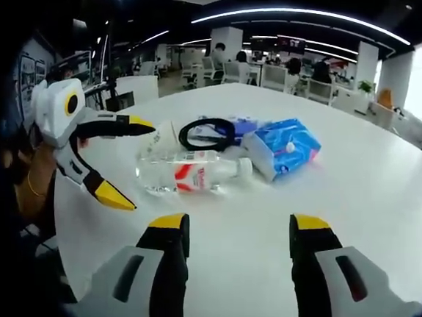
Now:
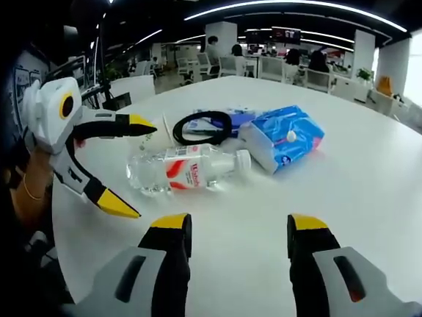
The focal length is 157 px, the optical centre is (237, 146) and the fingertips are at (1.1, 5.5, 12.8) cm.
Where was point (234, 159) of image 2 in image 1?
[237, 165]
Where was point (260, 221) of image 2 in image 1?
[259, 223]
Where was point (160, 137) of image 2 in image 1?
[167, 141]
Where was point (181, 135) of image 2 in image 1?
[186, 140]
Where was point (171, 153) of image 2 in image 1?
[179, 157]
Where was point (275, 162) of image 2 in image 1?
[274, 171]
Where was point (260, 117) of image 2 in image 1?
[263, 128]
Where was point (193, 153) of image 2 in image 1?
[200, 158]
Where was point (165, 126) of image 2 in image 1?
[173, 131]
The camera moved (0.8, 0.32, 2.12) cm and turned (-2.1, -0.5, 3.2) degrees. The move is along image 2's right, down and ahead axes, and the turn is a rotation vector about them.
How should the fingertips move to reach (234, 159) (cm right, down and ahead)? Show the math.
In image 1: (237, 165)
Lens distortion: small
Without the rotation = (237, 165) rotated by (2.1, 0.5, -3.2) degrees = (239, 159)
Shift in x = 239 - 234 = 5 px, too small to triangulate
Estimated depth ≈ 22.5 cm
Right of the camera = (x - centre x) · depth / focal length = (234 - 237) · 22.5 / 157 = -0.4 cm
Down from the camera = (y - centre y) · depth / focal length = (159 - 146) · 22.5 / 157 = 1.9 cm
Offset = (right, down, depth) - fingertips = (-0.4, 1.9, 22.5) - (1.1, 5.5, 12.8) = (-1.5, -3.6, 9.7) cm
If I closed now, would that point be between the fingertips? no
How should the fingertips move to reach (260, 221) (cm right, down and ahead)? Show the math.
In image 1: (259, 223)
Lens distortion: small
Without the rotation = (259, 223) rotated by (2.1, 0.5, -3.2) degrees = (264, 215)
Shift in y = 215 - 221 = -6 px, too small to triangulate
Estimated depth ≈ 18.3 cm
Right of the camera ≈ 3.0 cm
Down from the camera ≈ 9.6 cm
Offset = (right, down, depth) - fingertips = (3.0, 9.6, 18.3) - (1.1, 5.5, 12.8) = (1.9, 4.1, 5.5) cm
If I closed now, would that point be between the fingertips? no
